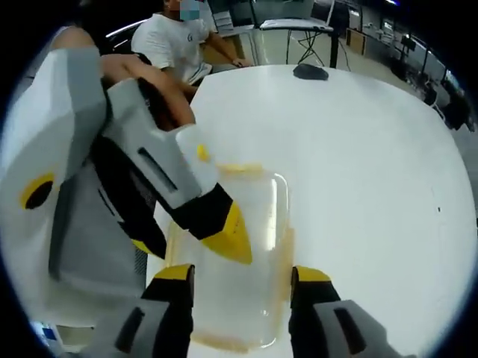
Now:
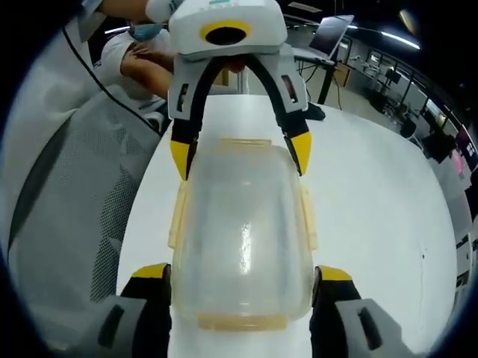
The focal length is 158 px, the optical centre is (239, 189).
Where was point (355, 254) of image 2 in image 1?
[359, 186]
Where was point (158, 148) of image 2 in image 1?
hidden
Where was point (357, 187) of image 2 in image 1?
[359, 131]
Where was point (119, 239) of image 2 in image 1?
hidden
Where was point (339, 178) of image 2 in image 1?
[341, 123]
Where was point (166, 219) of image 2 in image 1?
hidden
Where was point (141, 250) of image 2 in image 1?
hidden
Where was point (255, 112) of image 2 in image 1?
[264, 79]
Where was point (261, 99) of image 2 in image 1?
[270, 68]
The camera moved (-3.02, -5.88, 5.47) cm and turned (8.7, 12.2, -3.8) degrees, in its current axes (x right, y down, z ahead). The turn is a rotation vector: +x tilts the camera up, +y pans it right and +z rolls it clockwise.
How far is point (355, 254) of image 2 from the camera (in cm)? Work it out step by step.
In image 1: (359, 186)
Lens distortion: too large to triangulate
Depth ~ 17.0 cm
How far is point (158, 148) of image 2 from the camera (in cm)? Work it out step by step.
In image 1: hidden, so can't triangulate
Depth ~ 27.5 cm
